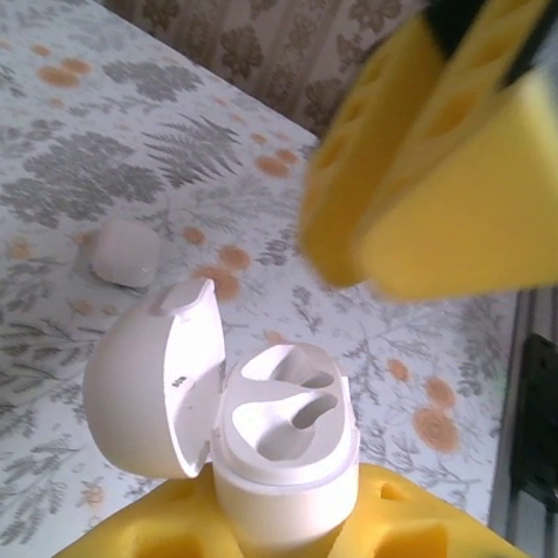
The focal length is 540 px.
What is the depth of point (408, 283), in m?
0.092
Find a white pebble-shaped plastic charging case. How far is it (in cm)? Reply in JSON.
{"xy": [275, 425], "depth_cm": 7.8}
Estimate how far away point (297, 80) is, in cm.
72.9
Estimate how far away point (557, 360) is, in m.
0.519
